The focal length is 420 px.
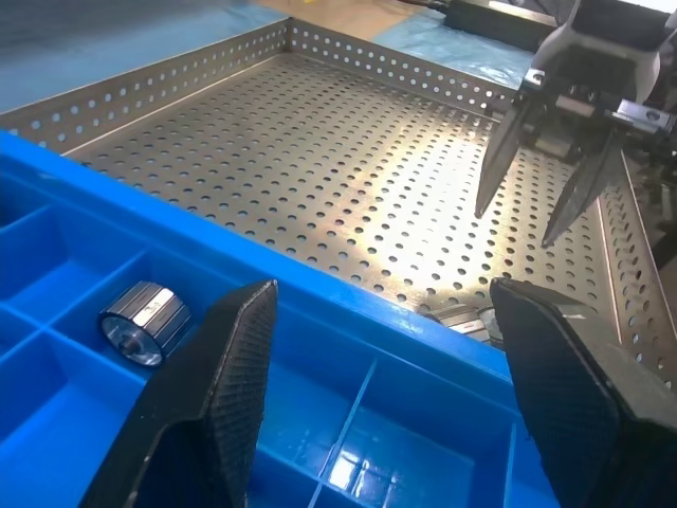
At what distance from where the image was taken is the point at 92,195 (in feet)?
0.56

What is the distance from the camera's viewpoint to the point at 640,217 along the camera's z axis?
31.5 cm

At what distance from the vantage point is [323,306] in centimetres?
15.3

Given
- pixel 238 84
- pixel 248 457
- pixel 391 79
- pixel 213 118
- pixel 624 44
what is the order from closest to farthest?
pixel 248 457
pixel 624 44
pixel 213 118
pixel 238 84
pixel 391 79

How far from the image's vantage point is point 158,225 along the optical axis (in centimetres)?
16.6

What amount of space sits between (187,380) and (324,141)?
1.097 feet

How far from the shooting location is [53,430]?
147mm

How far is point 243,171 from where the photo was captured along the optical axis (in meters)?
0.32

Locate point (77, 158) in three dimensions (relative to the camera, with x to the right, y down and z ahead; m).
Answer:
(-0.189, -0.070, 0.288)

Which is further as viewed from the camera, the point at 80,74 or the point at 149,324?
the point at 80,74

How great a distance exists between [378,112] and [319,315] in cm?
34.4

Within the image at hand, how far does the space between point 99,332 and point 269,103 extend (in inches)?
12.04

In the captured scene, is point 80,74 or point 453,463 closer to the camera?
point 453,463

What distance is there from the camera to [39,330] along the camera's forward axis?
14.1 cm

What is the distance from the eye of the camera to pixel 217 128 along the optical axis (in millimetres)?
350

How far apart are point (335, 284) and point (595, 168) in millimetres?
146

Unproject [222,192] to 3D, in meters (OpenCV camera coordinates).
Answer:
(-0.085, -0.046, 0.290)

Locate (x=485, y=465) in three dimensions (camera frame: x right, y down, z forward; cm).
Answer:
(5.4, 8.0, 15.7)

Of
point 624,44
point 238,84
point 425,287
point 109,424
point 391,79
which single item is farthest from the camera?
point 391,79

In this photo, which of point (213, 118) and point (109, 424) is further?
point (213, 118)

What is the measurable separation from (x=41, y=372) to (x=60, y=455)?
30mm

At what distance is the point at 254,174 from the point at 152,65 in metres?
0.14

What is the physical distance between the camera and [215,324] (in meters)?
0.08
